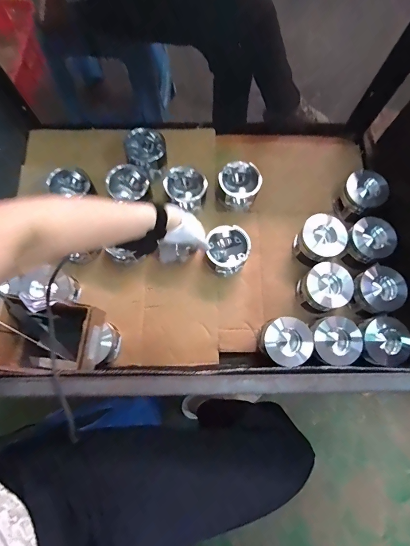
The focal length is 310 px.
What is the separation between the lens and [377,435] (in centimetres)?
100.7

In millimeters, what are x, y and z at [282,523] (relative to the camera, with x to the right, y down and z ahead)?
(224, 729, 910)

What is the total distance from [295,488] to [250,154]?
83.1 cm

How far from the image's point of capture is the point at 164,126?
3.271 feet

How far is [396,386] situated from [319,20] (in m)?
1.421

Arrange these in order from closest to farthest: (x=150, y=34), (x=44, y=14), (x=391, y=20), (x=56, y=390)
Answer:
(x=56, y=390), (x=44, y=14), (x=150, y=34), (x=391, y=20)

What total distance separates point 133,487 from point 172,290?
1.666ft

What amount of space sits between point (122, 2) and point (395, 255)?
3.088 ft

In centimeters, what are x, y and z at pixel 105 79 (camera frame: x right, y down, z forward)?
(-30.2, -58.8, 95.1)

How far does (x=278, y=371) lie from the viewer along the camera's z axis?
357 mm

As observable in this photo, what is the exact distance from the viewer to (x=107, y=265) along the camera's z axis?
87.1 cm

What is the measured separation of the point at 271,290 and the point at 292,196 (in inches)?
11.10

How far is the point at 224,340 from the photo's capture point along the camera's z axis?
809 mm

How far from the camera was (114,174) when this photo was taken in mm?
851

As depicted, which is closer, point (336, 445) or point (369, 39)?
point (336, 445)

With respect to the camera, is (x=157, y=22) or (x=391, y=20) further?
(x=391, y=20)

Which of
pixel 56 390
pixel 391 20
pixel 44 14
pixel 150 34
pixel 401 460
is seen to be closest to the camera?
pixel 56 390

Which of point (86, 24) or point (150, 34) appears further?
point (150, 34)

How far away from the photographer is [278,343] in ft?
2.454

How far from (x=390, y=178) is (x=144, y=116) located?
809 millimetres

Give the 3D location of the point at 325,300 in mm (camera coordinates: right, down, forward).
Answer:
(304, 69, 789)

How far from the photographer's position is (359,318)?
0.823 meters

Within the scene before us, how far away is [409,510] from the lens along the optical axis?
91.6cm
